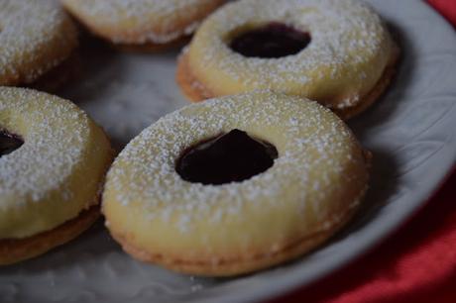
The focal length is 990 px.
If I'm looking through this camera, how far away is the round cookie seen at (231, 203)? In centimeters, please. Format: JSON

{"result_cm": 21.0}

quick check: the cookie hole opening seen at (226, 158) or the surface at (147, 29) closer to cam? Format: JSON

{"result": "cookie hole opening seen at (226, 158)"}

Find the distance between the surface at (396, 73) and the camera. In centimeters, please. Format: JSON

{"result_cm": 26.8}

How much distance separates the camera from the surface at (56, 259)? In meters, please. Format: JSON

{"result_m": 0.229}

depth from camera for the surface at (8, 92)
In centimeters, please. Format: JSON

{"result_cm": 25.9}

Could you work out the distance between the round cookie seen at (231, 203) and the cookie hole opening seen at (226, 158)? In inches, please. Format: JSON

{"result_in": 0.6}

